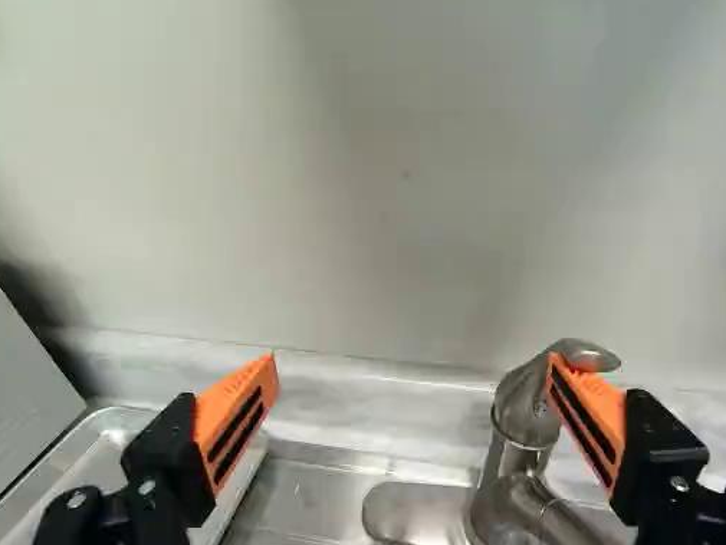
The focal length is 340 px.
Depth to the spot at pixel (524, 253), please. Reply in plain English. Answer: From the viewpoint of this photo, the spot at pixel (524, 253) is 27.3 centimetres away.
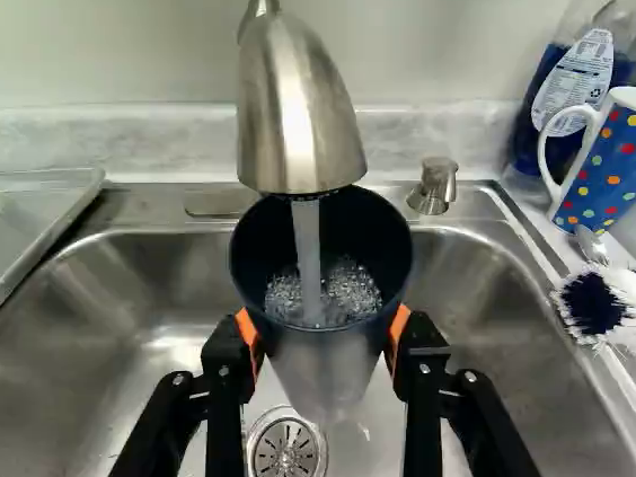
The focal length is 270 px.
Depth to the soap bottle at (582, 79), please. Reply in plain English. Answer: From the viewpoint of this photo, the soap bottle at (582, 79) is 28.0 centimetres away.
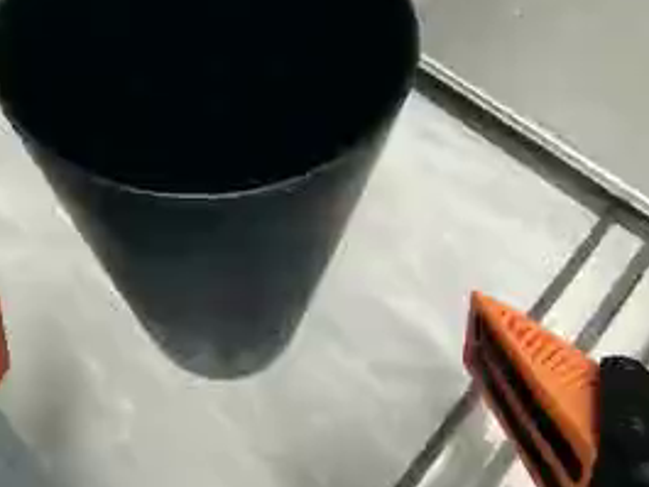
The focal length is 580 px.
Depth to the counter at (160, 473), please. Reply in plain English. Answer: From the viewpoint of this photo, the counter at (160, 473) is 23.6 centimetres away.
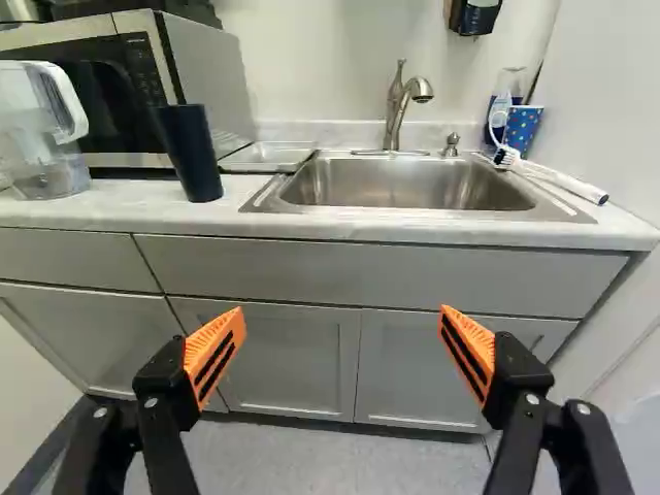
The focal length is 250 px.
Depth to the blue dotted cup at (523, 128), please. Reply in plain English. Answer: From the viewpoint of this photo, the blue dotted cup at (523, 128) is 69.0 centimetres away.
